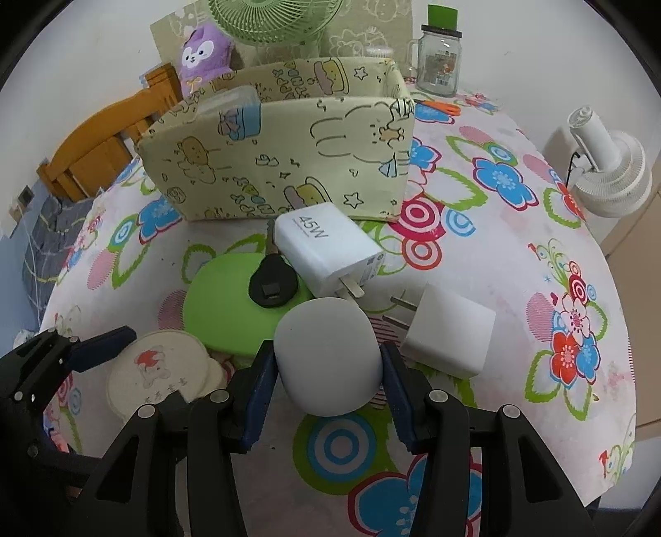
From the look of it, pixel 261,325 is 14.5 centimetres from the camera.
Between pixel 436,86 and pixel 374,307, the object deeper in the scene is pixel 436,86.
Pixel 498,160 sits 22.6 centimetres from the camera.
The scene depth at pixel 311,204 is 17.5 centimetres.
The z-distance from the camera to pixel 270,418 is 12.7 centimetres.
Straight-line distance, pixel 381,112 to pixel 498,160: 21.8 centimetres.
The distance between the lens and pixel 381,112 is 10.7 centimetres.
